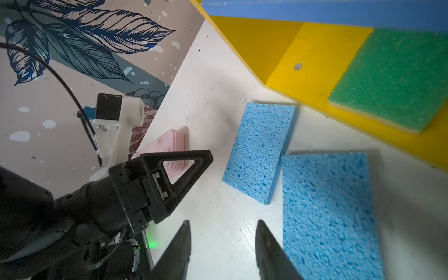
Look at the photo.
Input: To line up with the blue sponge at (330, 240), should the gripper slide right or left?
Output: right
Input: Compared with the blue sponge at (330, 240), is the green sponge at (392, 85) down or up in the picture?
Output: up
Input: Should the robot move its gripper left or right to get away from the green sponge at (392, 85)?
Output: left
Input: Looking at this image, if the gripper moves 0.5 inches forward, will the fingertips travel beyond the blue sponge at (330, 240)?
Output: no
